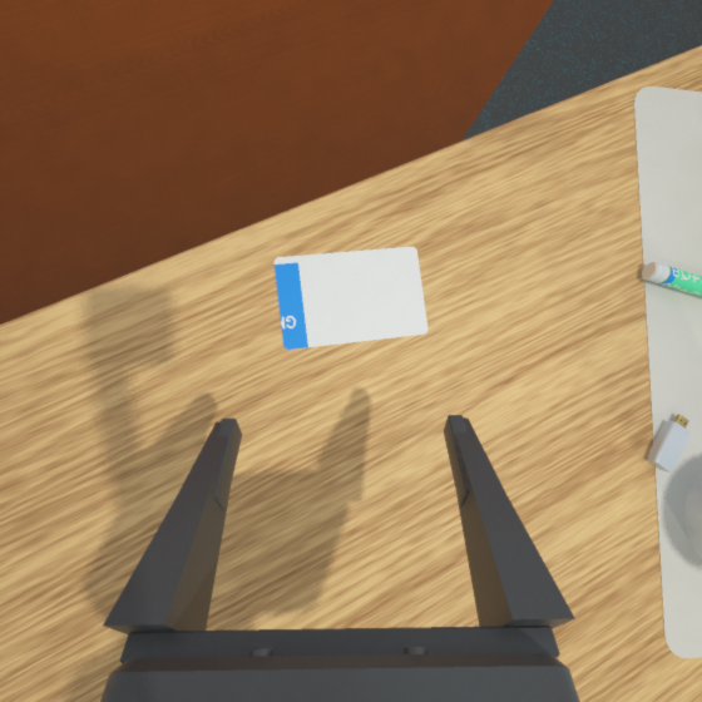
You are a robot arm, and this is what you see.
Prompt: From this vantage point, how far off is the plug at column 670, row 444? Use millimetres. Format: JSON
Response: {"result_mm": 227}

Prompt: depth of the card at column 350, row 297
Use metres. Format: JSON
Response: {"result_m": 0.217}

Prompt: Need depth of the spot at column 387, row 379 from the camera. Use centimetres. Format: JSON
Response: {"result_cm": 21.7}

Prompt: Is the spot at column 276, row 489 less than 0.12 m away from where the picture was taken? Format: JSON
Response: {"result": false}

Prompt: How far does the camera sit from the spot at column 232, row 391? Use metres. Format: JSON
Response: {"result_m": 0.205}

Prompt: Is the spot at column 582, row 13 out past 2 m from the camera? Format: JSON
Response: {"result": false}

